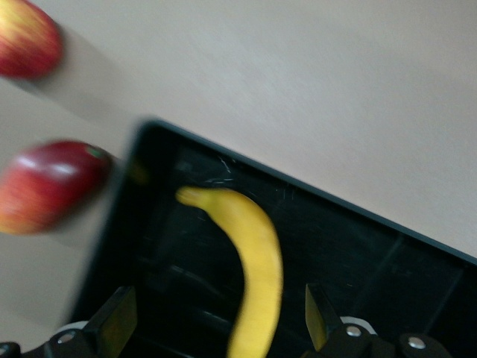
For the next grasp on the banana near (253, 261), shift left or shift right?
right
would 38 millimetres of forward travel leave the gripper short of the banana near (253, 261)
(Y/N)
Y
